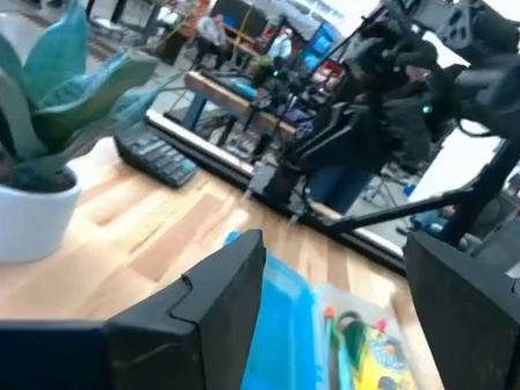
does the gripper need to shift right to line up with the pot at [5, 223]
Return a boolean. false
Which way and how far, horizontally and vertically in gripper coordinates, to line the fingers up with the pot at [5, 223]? left: 271 millimeters / down: 85 millimeters
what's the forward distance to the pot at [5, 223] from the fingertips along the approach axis approx. 192 millimeters
